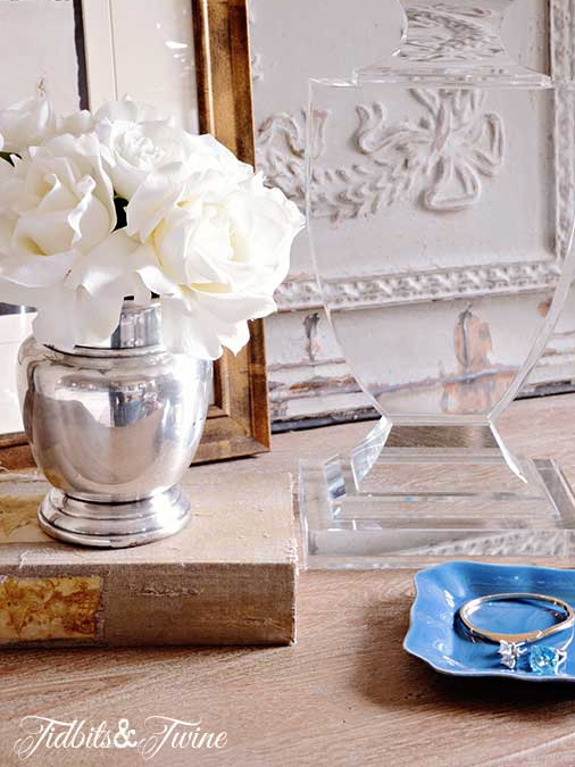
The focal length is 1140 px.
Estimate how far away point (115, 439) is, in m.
0.694
